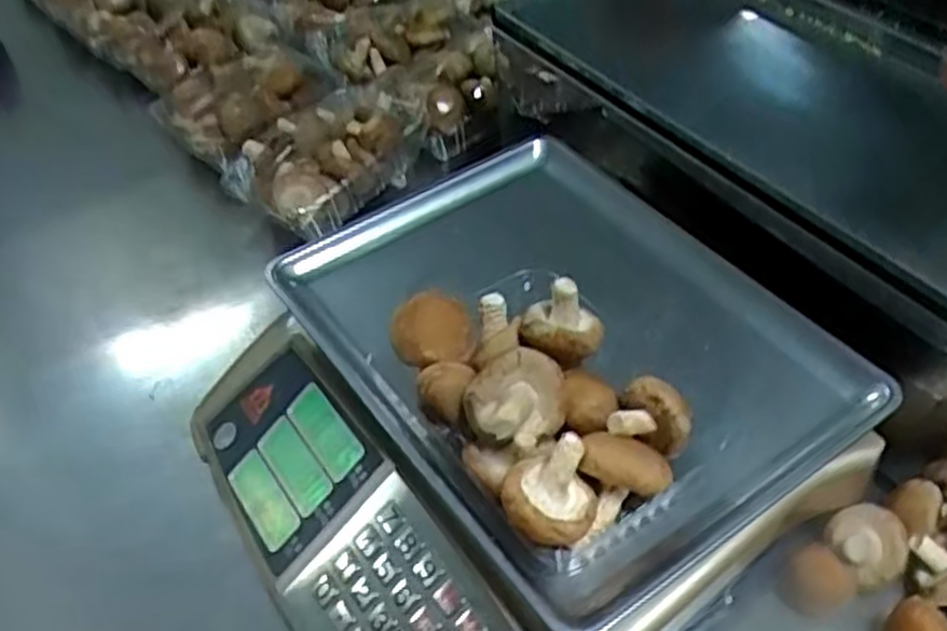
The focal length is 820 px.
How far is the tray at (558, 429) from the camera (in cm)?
41.9
